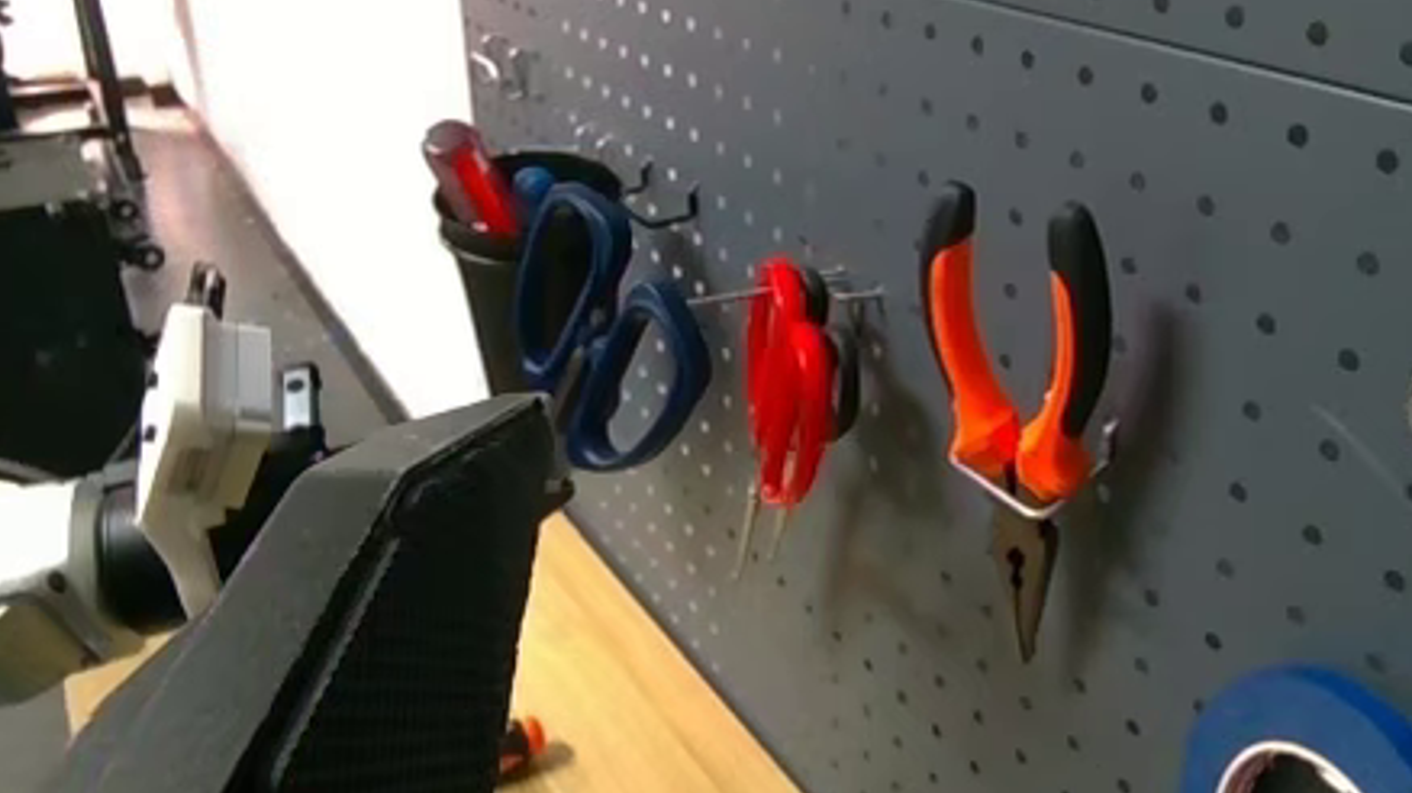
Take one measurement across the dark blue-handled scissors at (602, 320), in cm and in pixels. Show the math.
Real size ≈ 7.1 cm
Endpoints: (522, 362), (671, 285)
Size in pixels = √((671 - 522)² + (362 - 285)²) = 168 px
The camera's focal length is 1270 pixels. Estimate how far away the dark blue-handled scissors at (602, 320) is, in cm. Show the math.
Distance from the camera = focal length · real size / size in pixels = 1270 · 7.1 / 168 = 53.7 cm
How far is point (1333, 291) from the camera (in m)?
0.28
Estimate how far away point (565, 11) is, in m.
0.62
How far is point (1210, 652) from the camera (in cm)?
34.1
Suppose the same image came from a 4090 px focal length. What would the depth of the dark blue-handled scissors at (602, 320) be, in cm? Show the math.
Distance from the camera = focal length · real size / size in pixels = 4090 · 7.1 / 168 = 172.9 cm
